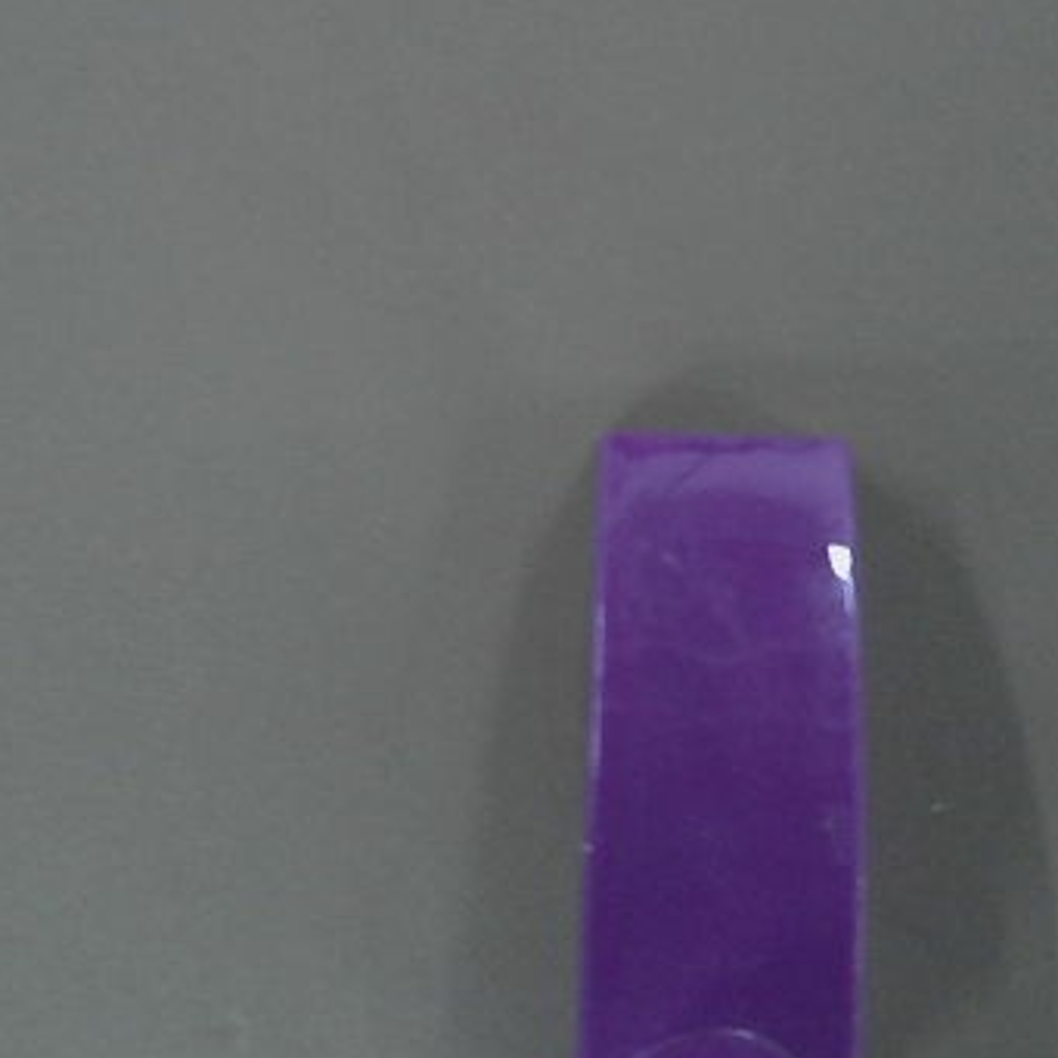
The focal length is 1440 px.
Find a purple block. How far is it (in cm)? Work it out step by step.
Pixel: (718, 1056)
Opposite edges: (594, 797), (861, 804)
Size in the image = √((861 - 594)² + (804 - 797)²) = 267 px
Actual size ≈ 3.1 cm
Depth = focal length × actual size / size in the image = 1440 × 3.1 / 267 = 16.7 cm
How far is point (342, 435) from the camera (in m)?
0.200
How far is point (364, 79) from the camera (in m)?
0.202
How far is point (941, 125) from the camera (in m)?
0.201
